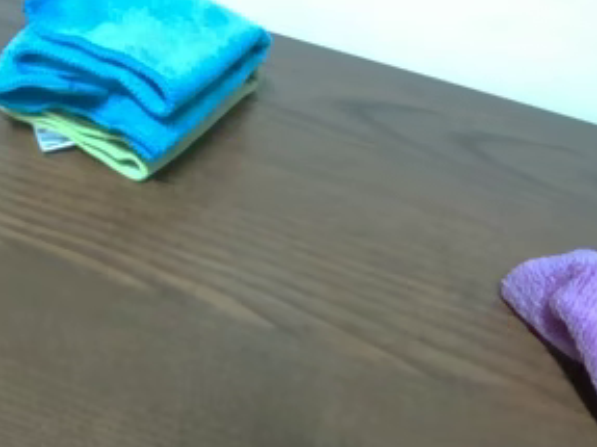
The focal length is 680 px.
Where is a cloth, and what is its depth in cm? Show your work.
Pixel: (132, 55)
Edge pixels: (25, 13), (218, 107)
Apparent size = √((218 - 25)² + (107 - 13)²) = 215 px
True size ≈ 11.7 cm
Distance from the camera = focal length × true size / apparent size = 680 × 11.7 / 215 = 37.0 cm
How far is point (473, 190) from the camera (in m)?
0.449
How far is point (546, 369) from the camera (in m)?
0.337
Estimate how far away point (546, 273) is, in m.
0.358
